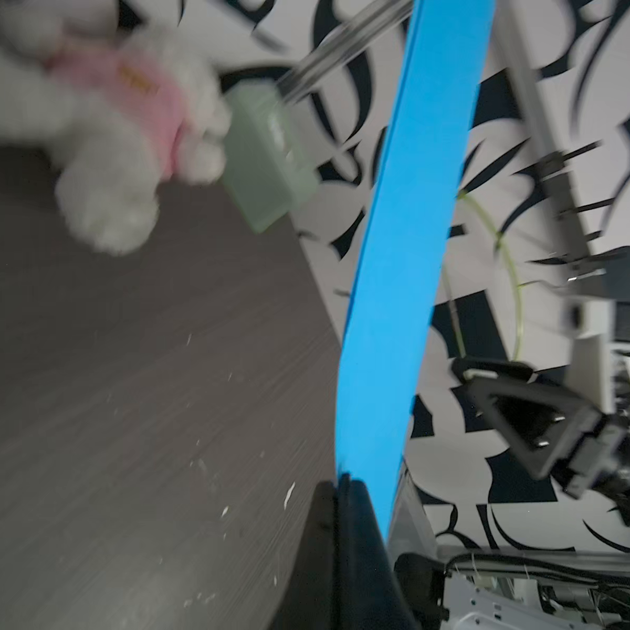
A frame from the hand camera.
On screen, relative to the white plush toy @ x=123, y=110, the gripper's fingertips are lower.
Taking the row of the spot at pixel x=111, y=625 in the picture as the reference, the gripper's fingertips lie above it.
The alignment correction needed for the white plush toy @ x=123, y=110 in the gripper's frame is 19.8 centimetres left and 9.1 centimetres up.
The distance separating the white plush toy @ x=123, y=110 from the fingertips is 37.9 centimetres.
